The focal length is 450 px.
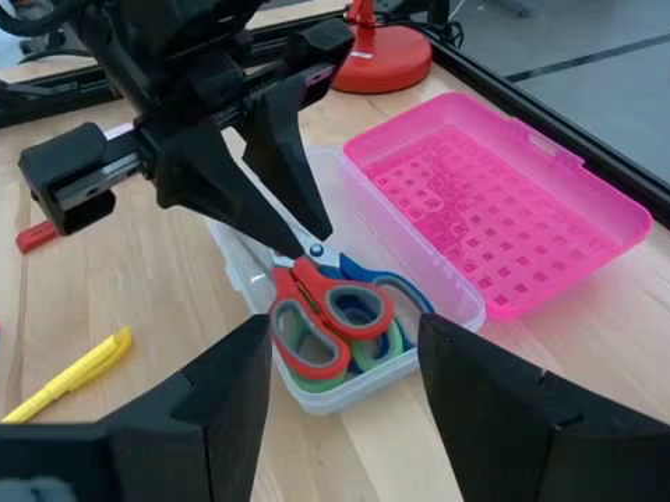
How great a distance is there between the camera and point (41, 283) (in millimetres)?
342

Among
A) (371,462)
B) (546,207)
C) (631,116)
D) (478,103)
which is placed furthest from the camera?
(631,116)

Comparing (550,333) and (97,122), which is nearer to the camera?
(550,333)

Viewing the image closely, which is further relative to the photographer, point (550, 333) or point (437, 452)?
point (550, 333)

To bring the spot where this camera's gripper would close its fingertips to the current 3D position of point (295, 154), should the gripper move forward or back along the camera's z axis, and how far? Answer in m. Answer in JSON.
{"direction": "forward", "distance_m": 0.117}

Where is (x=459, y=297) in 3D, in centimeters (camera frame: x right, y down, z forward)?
(8.1, 3.0, 30.1)

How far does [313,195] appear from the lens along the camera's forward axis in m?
0.227

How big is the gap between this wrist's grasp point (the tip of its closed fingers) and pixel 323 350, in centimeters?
17.2

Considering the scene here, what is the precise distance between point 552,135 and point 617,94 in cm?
208.4

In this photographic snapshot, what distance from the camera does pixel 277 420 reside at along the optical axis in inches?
10.58

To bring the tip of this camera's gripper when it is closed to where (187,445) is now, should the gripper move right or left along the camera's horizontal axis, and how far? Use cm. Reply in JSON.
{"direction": "left", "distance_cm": 1.9}

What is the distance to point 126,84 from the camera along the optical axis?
21.2 centimetres

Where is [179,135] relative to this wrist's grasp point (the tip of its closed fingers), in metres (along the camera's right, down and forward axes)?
(-0.071, -0.069, 0.084)

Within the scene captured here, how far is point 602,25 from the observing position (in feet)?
8.550

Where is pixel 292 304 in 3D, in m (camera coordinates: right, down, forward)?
(-0.028, 0.035, 0.293)

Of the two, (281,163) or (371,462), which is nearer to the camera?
(281,163)

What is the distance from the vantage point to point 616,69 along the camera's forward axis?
228.6 centimetres

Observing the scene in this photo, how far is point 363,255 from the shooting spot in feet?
1.160

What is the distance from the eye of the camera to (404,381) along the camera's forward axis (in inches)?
11.20

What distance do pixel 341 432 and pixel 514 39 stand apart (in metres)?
2.769

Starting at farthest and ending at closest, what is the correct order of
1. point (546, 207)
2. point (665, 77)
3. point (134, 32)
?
1. point (665, 77)
2. point (546, 207)
3. point (134, 32)

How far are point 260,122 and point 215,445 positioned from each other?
193 millimetres

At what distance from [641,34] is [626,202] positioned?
9.366 feet

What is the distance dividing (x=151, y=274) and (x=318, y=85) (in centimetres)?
19.3

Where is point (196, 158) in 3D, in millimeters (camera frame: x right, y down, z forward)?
(-62, -42, 198)

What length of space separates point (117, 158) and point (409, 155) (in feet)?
0.947

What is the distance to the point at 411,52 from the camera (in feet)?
1.768
